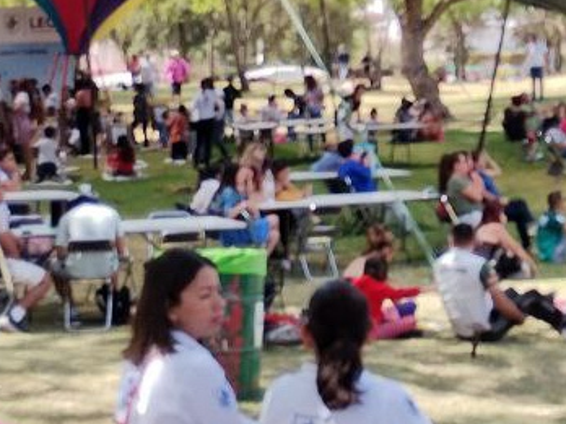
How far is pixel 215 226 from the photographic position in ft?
31.1

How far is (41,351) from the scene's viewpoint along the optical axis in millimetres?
8560

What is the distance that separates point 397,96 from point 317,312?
32.3 meters

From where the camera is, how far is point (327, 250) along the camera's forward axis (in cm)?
1124

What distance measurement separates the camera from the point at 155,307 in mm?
3869

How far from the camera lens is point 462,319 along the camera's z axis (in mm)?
8390

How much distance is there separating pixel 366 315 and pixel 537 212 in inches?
473

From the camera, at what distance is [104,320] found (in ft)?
31.1

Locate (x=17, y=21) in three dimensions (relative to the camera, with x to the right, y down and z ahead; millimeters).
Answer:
(-4054, -2954, 23915)

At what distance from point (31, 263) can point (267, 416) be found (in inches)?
241

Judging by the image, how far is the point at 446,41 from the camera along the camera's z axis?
208ft

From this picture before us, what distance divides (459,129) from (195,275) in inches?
867

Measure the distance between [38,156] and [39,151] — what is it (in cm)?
26

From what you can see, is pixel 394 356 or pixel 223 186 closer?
pixel 394 356

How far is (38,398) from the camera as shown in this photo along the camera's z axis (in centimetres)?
738

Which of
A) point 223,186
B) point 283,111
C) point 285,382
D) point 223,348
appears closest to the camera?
point 285,382

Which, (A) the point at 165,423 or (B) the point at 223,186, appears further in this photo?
(B) the point at 223,186

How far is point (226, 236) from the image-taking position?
10635 millimetres

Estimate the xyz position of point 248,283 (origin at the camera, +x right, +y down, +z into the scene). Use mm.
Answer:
(-154, 329, 7120)

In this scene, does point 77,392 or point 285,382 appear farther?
point 77,392

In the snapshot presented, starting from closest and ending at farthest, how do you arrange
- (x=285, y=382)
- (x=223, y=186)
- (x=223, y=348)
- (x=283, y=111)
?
1. (x=285, y=382)
2. (x=223, y=348)
3. (x=223, y=186)
4. (x=283, y=111)

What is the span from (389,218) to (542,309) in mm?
4722

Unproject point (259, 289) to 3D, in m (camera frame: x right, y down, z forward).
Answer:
(-0.10, 0.37, 7.22)
